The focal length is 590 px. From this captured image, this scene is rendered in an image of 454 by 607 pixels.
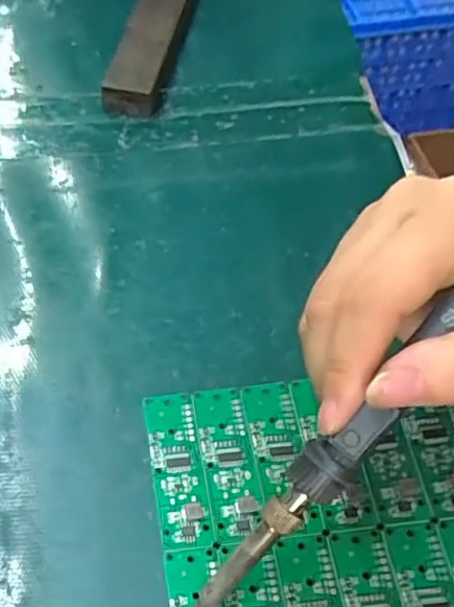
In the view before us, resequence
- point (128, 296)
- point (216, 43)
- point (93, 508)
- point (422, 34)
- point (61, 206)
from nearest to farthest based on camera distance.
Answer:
point (93, 508)
point (128, 296)
point (61, 206)
point (216, 43)
point (422, 34)

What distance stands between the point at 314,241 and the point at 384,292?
0.492 ft

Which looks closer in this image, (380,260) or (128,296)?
(380,260)

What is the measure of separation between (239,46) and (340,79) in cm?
6.8

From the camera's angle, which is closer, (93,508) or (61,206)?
(93,508)

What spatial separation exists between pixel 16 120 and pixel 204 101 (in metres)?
0.112

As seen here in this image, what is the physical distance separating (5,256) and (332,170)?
18.4cm

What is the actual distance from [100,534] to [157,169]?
20.8 centimetres

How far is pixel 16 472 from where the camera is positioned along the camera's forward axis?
23.6 cm

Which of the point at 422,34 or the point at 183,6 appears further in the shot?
the point at 422,34

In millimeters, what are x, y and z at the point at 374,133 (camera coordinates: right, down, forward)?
(79, -89, 381)

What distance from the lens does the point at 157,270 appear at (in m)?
0.311

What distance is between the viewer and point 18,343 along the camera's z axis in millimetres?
276

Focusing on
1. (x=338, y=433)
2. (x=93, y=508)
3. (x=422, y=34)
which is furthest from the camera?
(x=422, y=34)

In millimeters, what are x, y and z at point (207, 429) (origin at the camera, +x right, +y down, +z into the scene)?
(-9, 54, 246)

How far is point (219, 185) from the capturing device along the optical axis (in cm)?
34.9

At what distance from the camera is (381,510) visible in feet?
0.761

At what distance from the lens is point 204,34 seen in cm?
42.6

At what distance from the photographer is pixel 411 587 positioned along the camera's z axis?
21.4 cm

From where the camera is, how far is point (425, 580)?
0.216m

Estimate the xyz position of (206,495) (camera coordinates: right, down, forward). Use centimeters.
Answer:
(-0.8, 7.8, 22.8)

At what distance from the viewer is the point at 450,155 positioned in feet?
3.775

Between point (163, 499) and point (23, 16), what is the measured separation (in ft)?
1.122
